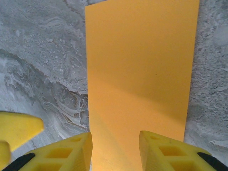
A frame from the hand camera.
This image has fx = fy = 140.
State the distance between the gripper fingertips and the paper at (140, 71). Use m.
0.059
